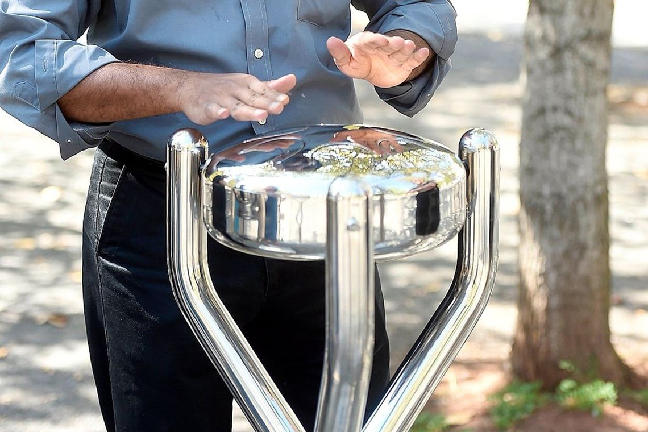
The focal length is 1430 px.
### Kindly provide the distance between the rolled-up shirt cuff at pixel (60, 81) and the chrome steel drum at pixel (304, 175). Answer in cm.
The distance is about 52cm.

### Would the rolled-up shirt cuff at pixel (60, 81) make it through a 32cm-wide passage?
yes

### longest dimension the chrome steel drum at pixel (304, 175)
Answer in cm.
Around 36cm long.

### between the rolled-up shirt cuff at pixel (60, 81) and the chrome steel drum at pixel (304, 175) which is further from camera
The rolled-up shirt cuff, I'd say.

